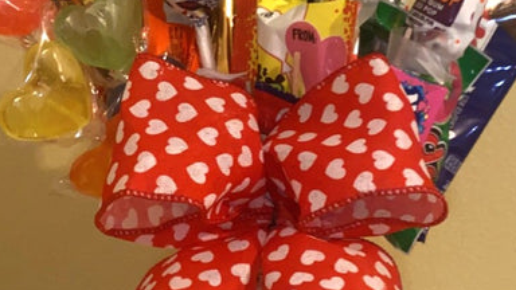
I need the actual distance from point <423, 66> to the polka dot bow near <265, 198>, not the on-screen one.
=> approx. 9.3 centimeters
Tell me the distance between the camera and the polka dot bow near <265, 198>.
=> approx. 56.4 centimeters
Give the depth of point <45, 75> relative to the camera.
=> approx. 55.8 centimeters
